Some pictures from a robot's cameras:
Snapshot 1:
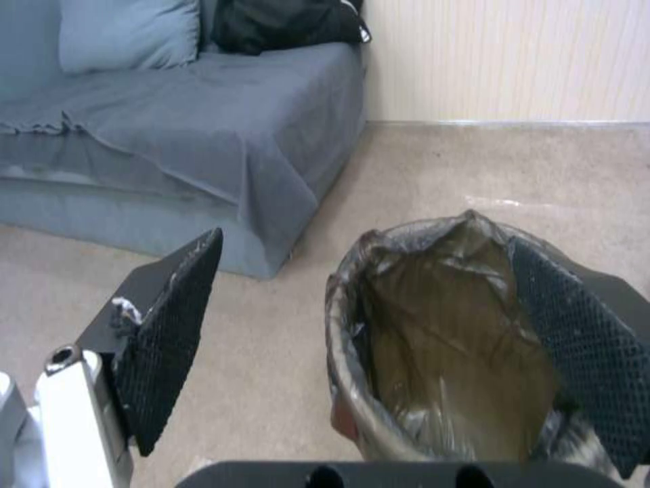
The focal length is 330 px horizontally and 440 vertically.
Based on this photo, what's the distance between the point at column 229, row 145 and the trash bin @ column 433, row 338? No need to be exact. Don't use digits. Seventeen inches.
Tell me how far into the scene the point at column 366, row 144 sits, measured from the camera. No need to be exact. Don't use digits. Forty-seven inches.
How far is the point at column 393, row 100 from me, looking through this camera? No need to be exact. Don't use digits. Forty-nine inches.
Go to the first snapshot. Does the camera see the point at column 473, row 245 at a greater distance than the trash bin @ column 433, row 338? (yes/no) No.
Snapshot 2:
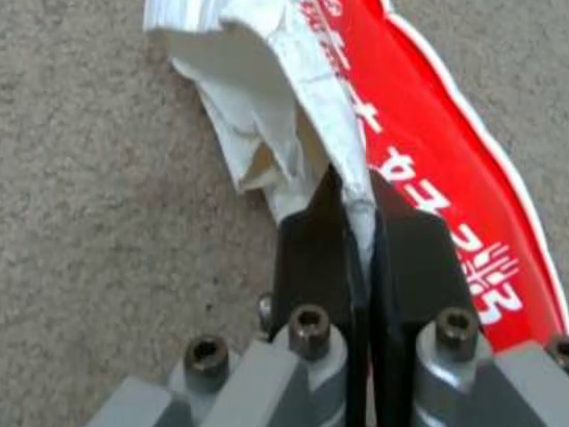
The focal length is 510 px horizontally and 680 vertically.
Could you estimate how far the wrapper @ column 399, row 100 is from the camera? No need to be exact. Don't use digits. Six inches.
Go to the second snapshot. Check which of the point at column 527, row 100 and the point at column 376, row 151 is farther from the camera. The point at column 527, row 100.
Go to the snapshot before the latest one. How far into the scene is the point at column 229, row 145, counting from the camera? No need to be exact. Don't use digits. Twenty-five inches.
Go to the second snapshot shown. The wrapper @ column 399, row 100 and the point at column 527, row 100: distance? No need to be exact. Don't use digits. Three inches.
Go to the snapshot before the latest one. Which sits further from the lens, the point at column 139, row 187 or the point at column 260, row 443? The point at column 139, row 187.
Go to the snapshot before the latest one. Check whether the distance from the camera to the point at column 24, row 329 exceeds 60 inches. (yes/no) No.
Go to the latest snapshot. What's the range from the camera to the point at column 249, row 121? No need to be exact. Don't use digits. Six inches.
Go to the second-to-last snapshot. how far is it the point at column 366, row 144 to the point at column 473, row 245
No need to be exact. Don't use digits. Thirty-four inches.
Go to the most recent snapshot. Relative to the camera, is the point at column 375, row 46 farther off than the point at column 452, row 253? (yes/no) Yes.
